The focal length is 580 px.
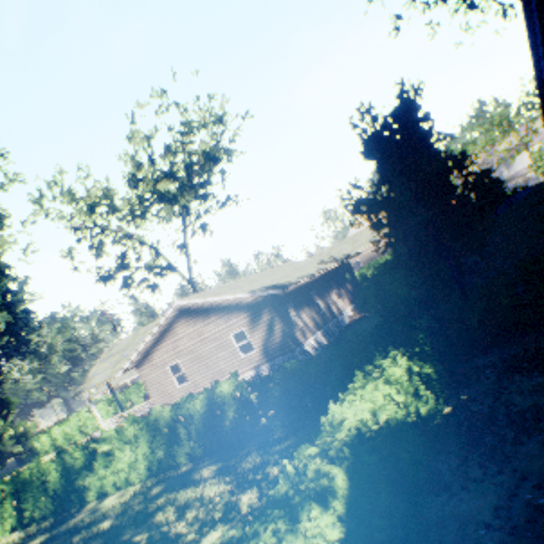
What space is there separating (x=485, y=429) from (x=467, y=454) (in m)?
0.90

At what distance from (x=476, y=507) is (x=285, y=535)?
3.94m

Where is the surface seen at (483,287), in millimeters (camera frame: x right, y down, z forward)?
(5935, 524, 16639)

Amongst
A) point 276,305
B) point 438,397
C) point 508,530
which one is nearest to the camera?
point 508,530

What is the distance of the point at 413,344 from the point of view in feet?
43.7

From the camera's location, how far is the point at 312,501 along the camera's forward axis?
627 cm

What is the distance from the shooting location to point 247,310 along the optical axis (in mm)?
33009

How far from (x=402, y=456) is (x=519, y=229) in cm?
2384

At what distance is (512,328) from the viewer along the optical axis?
672 inches

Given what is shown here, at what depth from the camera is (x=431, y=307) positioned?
1702cm

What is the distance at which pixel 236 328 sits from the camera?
1314 inches

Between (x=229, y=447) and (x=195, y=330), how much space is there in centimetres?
1468

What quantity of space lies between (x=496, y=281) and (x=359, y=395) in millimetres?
7936

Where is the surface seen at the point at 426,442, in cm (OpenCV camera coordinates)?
(296, 330, 1086)

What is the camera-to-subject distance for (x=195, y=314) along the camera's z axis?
3420 cm

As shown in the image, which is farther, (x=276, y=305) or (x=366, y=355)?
(x=276, y=305)

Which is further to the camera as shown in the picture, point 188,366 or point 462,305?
point 188,366

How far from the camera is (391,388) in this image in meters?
10.5

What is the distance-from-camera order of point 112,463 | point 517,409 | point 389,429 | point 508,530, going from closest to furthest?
point 508,530
point 389,429
point 517,409
point 112,463

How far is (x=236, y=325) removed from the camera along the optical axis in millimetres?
33349

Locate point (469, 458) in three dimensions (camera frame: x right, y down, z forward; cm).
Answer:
(343, 326, 980)

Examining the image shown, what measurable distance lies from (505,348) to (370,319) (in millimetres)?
22143
